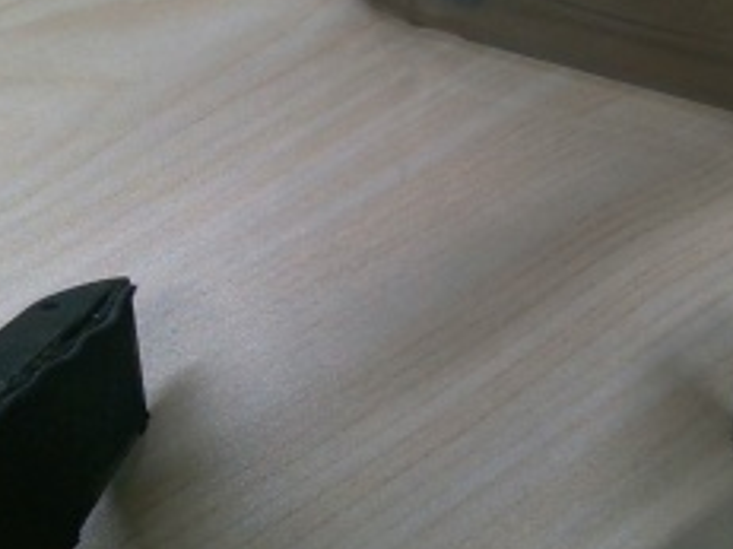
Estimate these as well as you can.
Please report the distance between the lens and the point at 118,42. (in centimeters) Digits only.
13.7

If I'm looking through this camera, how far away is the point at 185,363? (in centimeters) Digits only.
10.8

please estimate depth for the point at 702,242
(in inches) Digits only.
4.5

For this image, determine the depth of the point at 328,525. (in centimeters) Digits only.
9.7

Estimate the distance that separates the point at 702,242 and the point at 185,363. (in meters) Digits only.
0.088

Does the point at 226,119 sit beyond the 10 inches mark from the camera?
No

